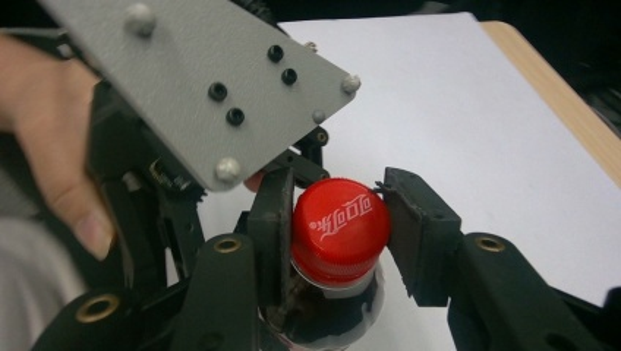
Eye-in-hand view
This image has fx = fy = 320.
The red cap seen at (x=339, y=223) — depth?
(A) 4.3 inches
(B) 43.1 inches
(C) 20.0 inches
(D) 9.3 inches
A
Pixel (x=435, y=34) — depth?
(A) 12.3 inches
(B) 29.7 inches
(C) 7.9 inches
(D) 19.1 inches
D
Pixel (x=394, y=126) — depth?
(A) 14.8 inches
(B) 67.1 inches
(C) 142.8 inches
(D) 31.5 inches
A
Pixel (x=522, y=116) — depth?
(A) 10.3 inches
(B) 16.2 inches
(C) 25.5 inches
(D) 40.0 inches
B
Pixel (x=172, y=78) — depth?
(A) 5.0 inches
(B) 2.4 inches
B
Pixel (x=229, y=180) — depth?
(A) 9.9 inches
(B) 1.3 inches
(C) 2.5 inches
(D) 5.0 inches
C
